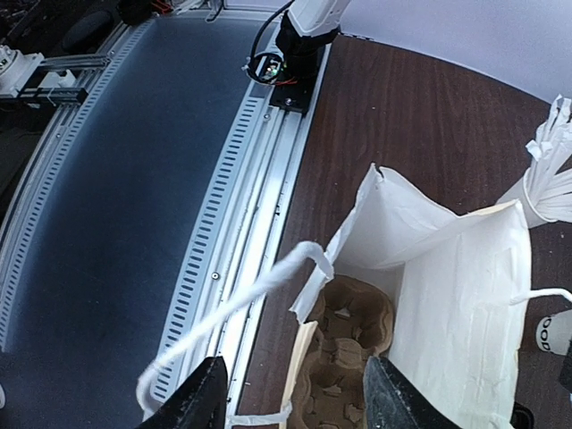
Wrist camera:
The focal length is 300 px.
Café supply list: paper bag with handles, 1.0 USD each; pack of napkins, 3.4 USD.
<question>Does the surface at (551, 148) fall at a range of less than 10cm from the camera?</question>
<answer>No</answer>
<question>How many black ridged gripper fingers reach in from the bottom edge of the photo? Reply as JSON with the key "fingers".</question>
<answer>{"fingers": 2}</answer>
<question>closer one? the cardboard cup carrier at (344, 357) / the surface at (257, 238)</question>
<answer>The cardboard cup carrier at (344, 357)</answer>
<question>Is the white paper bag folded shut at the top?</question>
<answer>No, it's open.</answer>
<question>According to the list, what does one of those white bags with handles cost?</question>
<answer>The paper bag with handles costs 1.0 USD.</answer>
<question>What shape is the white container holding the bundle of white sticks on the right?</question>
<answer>It is round, like a cup.</answer>
